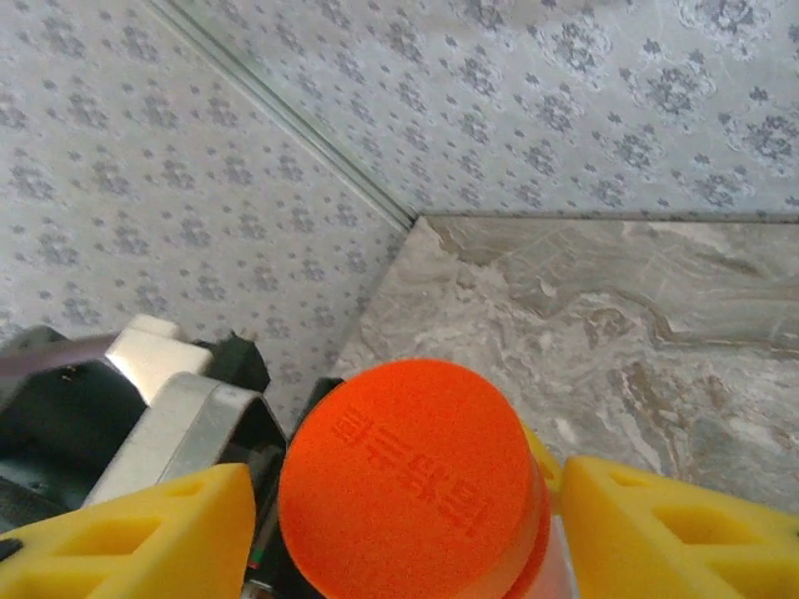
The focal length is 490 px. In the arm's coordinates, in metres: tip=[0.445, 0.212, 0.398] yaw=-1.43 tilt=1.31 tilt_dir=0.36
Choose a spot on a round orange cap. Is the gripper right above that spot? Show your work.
Round orange cap: pixel (412, 487)
Where the gripper would land: (406, 484)
Error right in the image ≈ 0.005 m
Error up in the image ≈ -0.003 m
Image right, in the arm's axes = (cos(yaw), sin(yaw)) = (cos(-1.43), sin(-1.43)) = (0.140, -0.990)
Image up, in the arm's axes = (-sin(yaw), cos(yaw)) = (0.990, 0.140)
Move = error right × image right + error up × image up = 0.005 × (0.140, -0.990) + (-0.003) × (0.990, 0.140) = (-0.002, -0.005) m
New position = tip + move = (0.445, 0.212) + (-0.002, -0.005) = (0.443, 0.207) m
Length of the move = √((-0.002)² + (-0.005)²) = 0.005 m
Lined up (within 0.02 m)? 0.005 < 0.02, so yes
